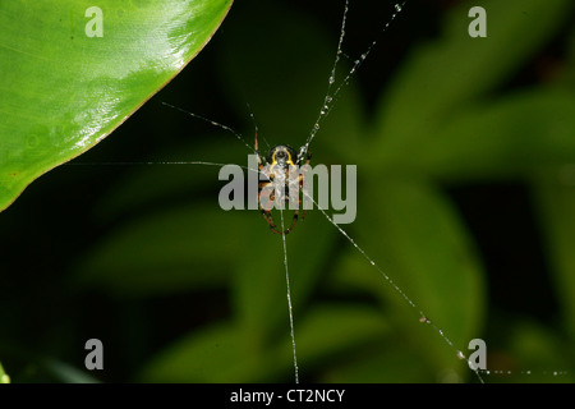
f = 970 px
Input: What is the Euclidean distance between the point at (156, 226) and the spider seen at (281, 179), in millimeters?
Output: Looks like 21 millimeters.
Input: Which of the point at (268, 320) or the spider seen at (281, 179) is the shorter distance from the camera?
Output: That would be the point at (268, 320).
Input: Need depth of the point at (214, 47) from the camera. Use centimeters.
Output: Its depth is about 15.5 centimeters.
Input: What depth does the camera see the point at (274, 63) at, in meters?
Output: Estimated at 0.151 meters.
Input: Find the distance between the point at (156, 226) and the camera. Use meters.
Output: 0.153 meters, roughly.
